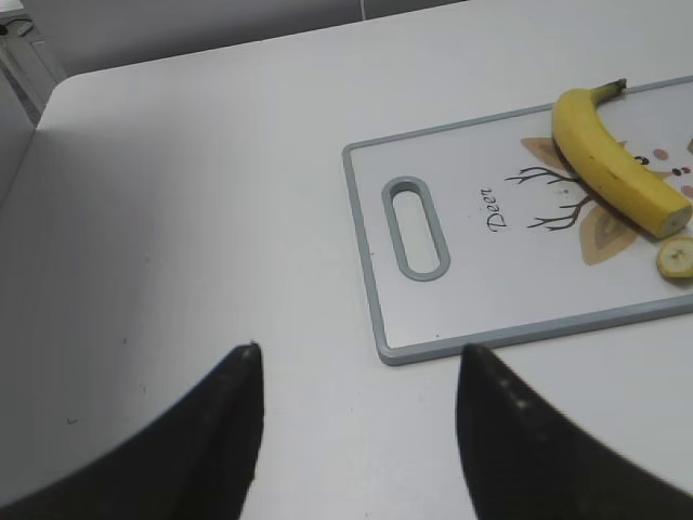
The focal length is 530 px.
checking depth order, point [589, 492] or point [7, 206] nearer the camera? -> Point [589, 492]
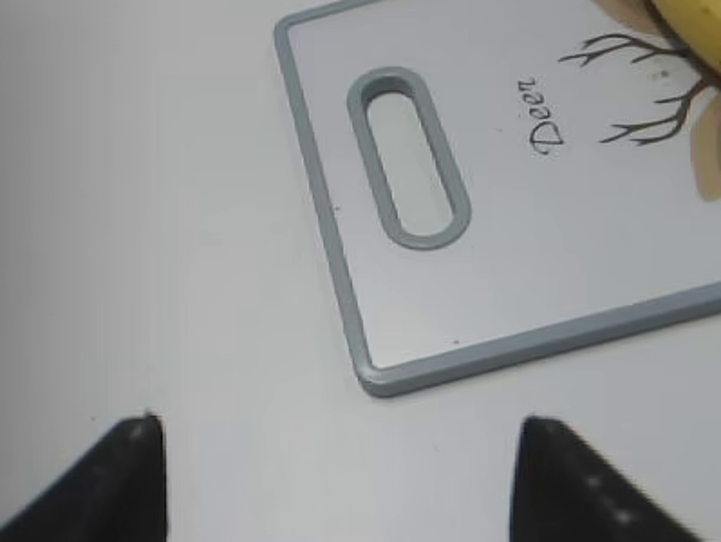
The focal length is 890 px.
checking depth order, point [557, 436] or point [355, 158] nearer the camera? -> Point [557, 436]
